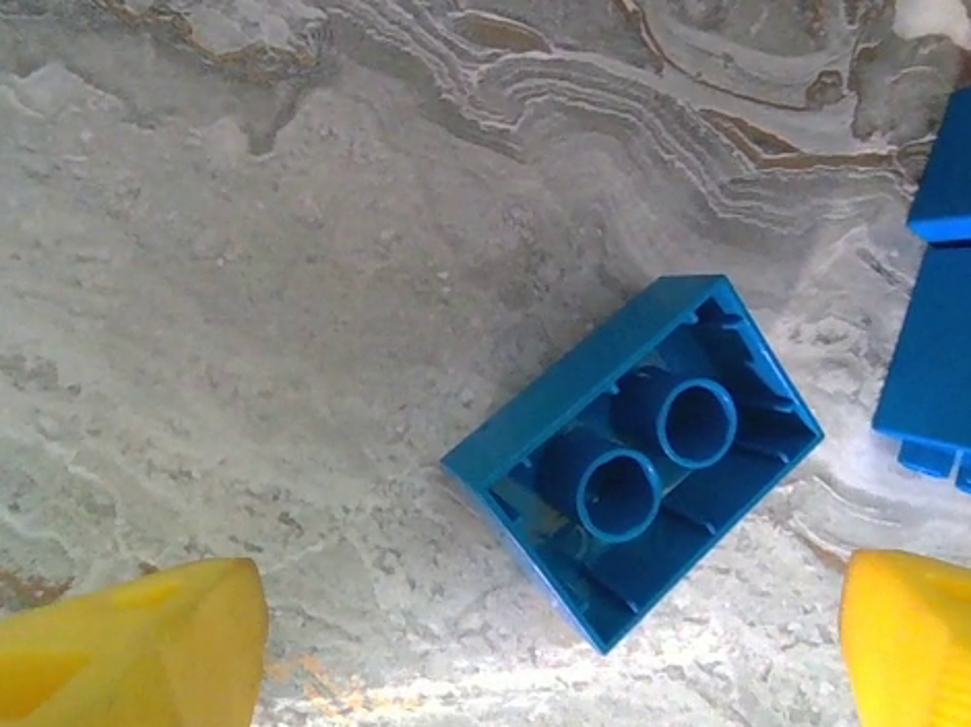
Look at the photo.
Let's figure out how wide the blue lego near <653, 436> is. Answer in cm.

4.7

